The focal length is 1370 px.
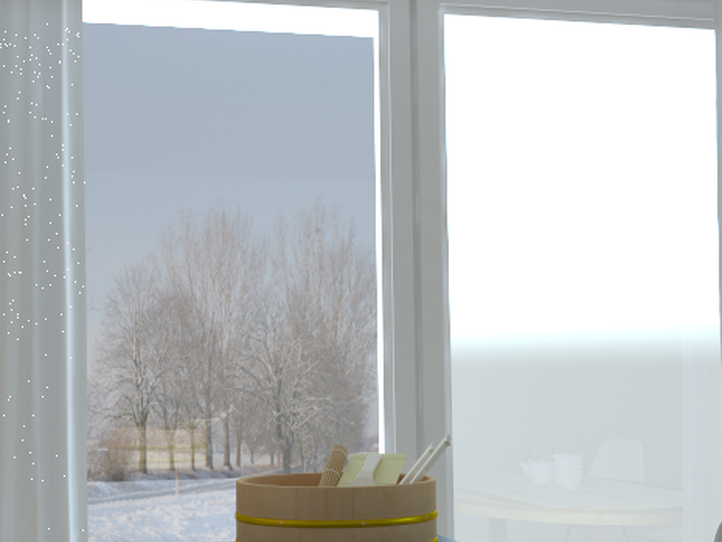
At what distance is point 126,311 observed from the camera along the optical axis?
387 centimetres

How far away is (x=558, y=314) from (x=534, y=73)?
0.75m

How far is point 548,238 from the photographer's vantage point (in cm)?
423

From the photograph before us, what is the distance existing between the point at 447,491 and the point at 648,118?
1333 mm

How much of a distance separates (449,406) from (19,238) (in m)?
1.34

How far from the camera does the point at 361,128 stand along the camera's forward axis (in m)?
4.09

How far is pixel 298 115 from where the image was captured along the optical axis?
404cm

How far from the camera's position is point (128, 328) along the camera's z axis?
152 inches

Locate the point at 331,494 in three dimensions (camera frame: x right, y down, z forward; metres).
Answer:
(-0.05, 0.39, 2.40)

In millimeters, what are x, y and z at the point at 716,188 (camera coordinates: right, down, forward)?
(1130, -263, 4388)

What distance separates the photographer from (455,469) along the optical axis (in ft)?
13.4

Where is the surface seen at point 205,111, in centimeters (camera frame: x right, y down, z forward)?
(-45, -46, 397)

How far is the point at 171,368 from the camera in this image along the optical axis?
3.89 metres

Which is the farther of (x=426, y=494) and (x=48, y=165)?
(x=48, y=165)

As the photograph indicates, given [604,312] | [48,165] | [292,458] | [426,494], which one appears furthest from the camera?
[604,312]

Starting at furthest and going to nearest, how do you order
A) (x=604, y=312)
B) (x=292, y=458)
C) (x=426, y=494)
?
(x=604, y=312) → (x=292, y=458) → (x=426, y=494)

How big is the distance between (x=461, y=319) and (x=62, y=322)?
47.1 inches

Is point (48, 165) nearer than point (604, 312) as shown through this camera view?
Yes

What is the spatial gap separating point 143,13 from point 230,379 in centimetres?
109

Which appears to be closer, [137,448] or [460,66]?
[137,448]

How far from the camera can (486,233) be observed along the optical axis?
4.17 m

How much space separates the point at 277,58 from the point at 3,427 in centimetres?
133

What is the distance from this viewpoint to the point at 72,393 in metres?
3.67
